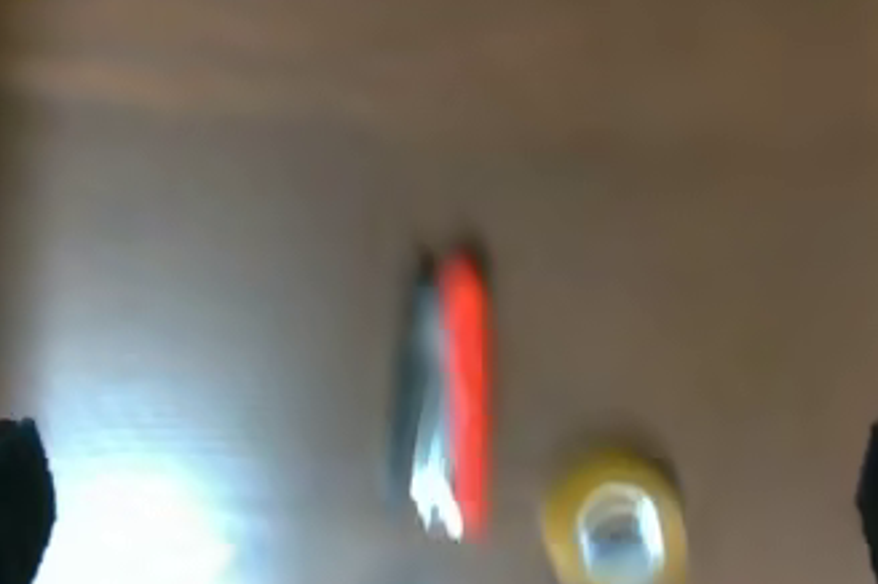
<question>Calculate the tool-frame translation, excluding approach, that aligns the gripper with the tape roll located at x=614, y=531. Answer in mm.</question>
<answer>In the tool frame, pointing the fingers straight at the tape roll located at x=614, y=531 calls for a shift of 74 millimetres right and 212 millimetres down.</answer>
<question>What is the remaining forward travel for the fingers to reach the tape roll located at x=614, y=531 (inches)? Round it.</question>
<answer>Depth-wise, along the approach, the tape roll located at x=614, y=531 lies in front of the fingers by 7 inches.</answer>
